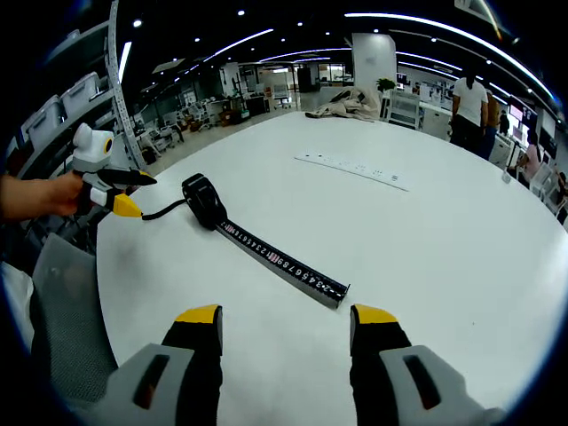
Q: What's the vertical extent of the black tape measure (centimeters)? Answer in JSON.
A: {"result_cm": 8.0}
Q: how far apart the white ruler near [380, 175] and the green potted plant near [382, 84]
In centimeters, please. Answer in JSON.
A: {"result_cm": 373.2}
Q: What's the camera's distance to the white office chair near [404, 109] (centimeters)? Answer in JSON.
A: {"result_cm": 209.7}
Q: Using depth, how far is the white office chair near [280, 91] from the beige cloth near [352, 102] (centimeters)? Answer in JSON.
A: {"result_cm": 559.7}
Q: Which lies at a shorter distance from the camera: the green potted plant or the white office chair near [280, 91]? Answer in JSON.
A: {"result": "green potted plant"}
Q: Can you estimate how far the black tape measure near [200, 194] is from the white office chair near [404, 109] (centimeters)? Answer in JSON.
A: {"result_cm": 311.7}
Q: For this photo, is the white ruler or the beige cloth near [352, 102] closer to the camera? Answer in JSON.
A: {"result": "white ruler"}
